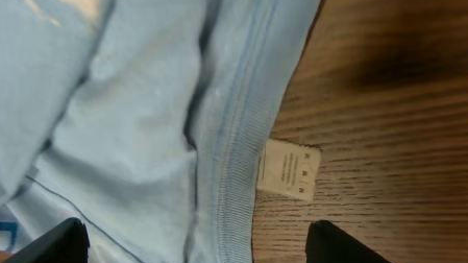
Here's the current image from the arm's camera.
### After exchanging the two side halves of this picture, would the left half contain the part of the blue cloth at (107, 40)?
No

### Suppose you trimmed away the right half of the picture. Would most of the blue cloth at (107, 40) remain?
Yes

